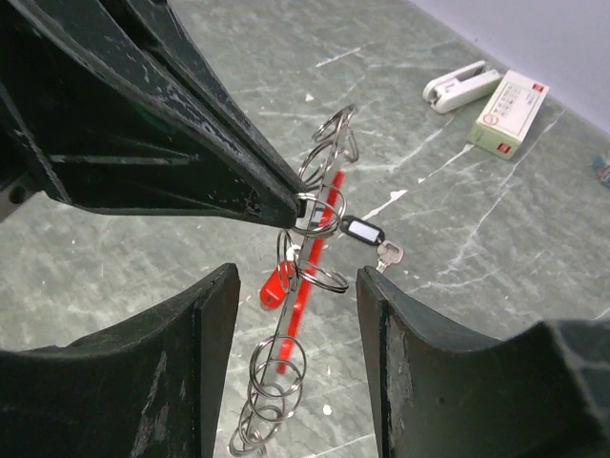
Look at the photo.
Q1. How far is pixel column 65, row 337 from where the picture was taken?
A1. approx. 12.5 inches

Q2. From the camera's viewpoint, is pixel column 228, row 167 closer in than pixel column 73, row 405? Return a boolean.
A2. false

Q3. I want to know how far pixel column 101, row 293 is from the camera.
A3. approx. 13.3 inches

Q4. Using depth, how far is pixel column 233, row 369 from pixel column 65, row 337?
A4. approx. 5.8 inches

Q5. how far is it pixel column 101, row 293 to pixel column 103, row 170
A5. approx. 10.0 inches

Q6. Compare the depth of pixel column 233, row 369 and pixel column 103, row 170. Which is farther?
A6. pixel column 233, row 369

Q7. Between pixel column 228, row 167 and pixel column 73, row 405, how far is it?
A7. approx. 3.1 inches

